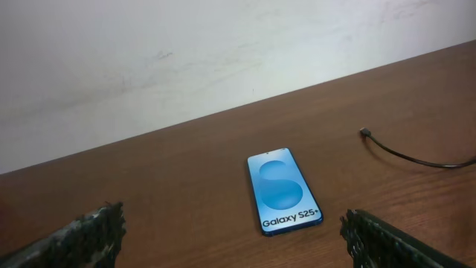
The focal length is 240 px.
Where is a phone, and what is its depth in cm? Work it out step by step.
Location: (290, 212)
Endpoints: (255, 197), (306, 184)
Span in pixels = sqrt((306 - 255)**2 + (197 - 184)**2) = 53 px
Physical span ~ 7.2 cm
Distance from the camera = focal length * physical span / span in pixels = 240 * 7.2 / 53 = 32.6 cm
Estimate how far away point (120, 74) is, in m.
0.560
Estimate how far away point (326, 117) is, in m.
0.490
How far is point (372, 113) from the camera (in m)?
0.464
